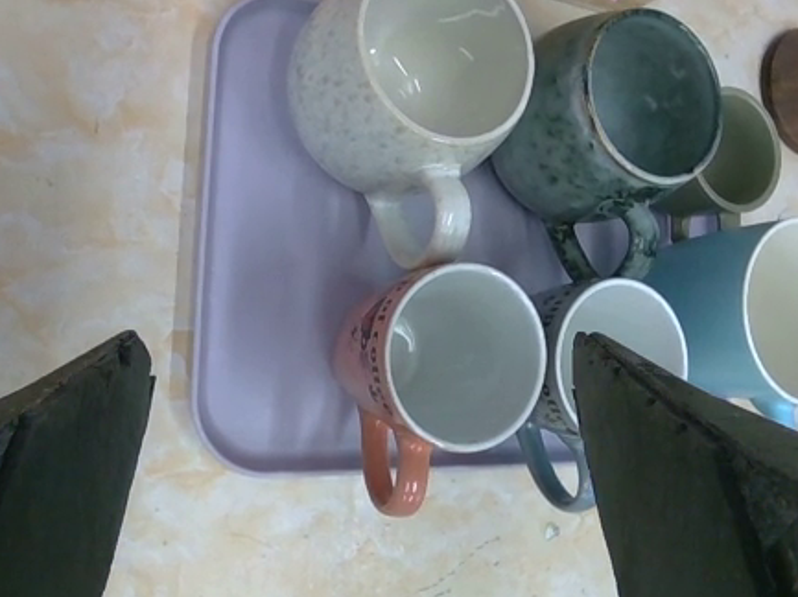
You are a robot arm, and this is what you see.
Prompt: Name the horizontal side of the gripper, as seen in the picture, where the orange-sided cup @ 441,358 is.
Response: Right.

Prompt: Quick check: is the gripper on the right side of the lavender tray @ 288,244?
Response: Yep.

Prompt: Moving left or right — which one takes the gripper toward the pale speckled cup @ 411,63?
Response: Right.

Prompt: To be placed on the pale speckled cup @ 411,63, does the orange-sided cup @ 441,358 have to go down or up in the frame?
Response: Up.

